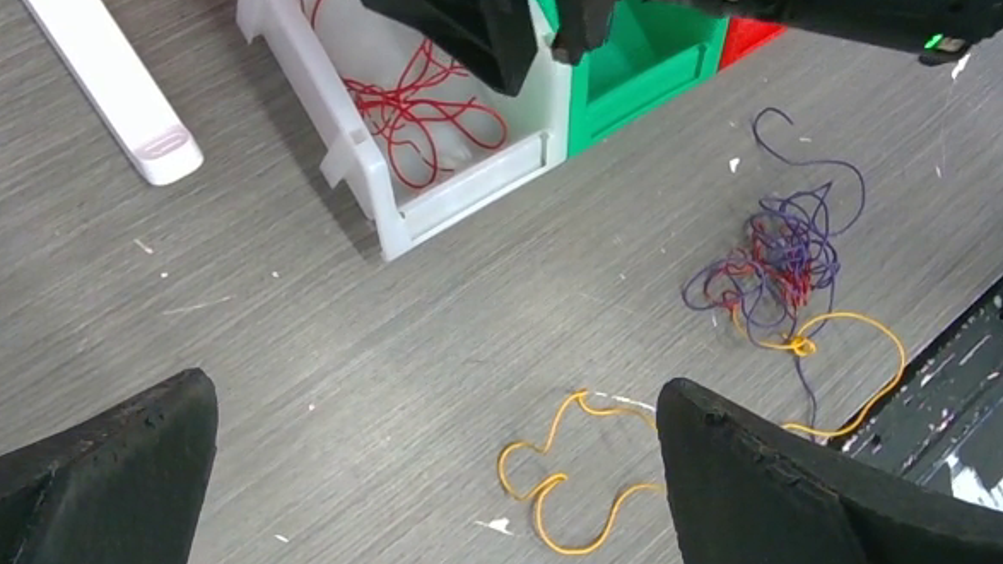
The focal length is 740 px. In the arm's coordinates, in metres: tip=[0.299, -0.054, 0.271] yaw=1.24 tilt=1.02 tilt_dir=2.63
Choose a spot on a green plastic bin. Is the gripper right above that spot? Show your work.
Green plastic bin: at (660, 53)
Going straight down, the gripper lands at: (302, 388)
Offset right in the picture ≈ 0.212 m
Offset up in the picture ≈ 0.205 m
Picture right, in the arm's axes = (cos(yaw), sin(yaw)) = (cos(1.24), sin(1.24)) = (0.325, 0.946)
Picture up, in the arm's axes = (-sin(yaw), cos(yaw)) = (-0.946, 0.325)
Move = offset right × picture right + offset up × picture up = 0.212 × (0.325, 0.946) + 0.205 × (-0.946, 0.325) = (-0.125, 0.267) m
Goal = tip + move = (0.299, -0.054) + (-0.125, 0.267) = (0.174, 0.213) m
Length of the move = √((-0.125)² + 0.267²) = 0.295 m
Lined up (within 0.02 m)? 0.295 ≥ 0.02, so no
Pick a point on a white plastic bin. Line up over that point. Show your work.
White plastic bin: at (412, 214)
Going straight down, the gripper lands at: (302, 388)
Offset right in the picture ≈ 0.049 m
Offset up in the picture ≈ 0.088 m
Picture right, in the arm's axes = (cos(yaw), sin(yaw)) = (cos(1.24), sin(1.24)) = (0.325, 0.946)
Picture up, in the arm's axes = (-sin(yaw), cos(yaw)) = (-0.946, 0.325)
Move = offset right × picture right + offset up × picture up = 0.049 × (0.325, 0.946) + 0.088 × (-0.946, 0.325) = (-0.067, 0.075) m
Goal = tip + move = (0.299, -0.054) + (-0.067, 0.075) = (0.232, 0.021) m
Length of the move = √((-0.067)² + 0.075²) = 0.101 m
Lined up already (within 0.02 m)? 0.101 ≥ 0.02, so no
